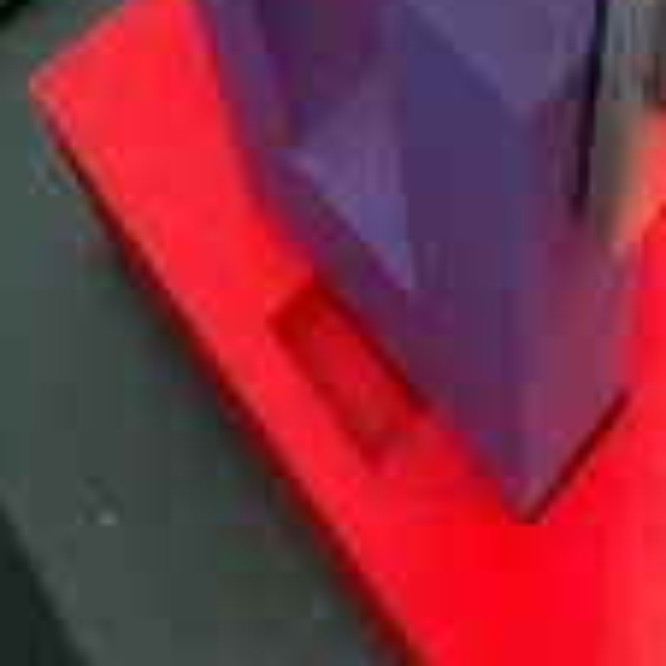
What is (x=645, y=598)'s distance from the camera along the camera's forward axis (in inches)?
7.32

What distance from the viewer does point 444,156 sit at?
14.1 centimetres

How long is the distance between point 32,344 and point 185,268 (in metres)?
0.087

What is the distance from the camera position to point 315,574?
10.10 inches

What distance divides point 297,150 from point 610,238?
0.091 meters

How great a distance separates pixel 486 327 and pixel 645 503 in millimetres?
60

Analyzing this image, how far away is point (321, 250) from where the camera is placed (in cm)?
21.9

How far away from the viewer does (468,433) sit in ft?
0.640

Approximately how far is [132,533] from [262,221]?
8.0 cm

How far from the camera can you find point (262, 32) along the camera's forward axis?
0.184 metres

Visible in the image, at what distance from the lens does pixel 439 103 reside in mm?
134

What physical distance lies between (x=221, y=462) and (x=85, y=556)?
41mm

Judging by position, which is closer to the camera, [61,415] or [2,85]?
[61,415]

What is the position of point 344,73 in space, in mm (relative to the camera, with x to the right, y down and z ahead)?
(3, -43, 206)

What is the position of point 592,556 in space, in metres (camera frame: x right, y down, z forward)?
(0.055, 0.036, 0.191)

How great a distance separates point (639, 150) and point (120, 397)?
201 millimetres

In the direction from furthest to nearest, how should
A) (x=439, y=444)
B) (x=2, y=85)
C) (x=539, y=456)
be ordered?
(x=2, y=85), (x=439, y=444), (x=539, y=456)

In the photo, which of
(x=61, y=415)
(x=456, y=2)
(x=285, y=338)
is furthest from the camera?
(x=61, y=415)

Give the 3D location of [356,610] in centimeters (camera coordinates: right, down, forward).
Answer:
(0.7, 5.5, 25.0)

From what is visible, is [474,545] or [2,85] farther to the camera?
[2,85]

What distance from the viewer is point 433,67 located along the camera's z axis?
0.131 m

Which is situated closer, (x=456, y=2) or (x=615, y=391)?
(x=456, y=2)

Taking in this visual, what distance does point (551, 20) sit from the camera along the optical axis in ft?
0.399
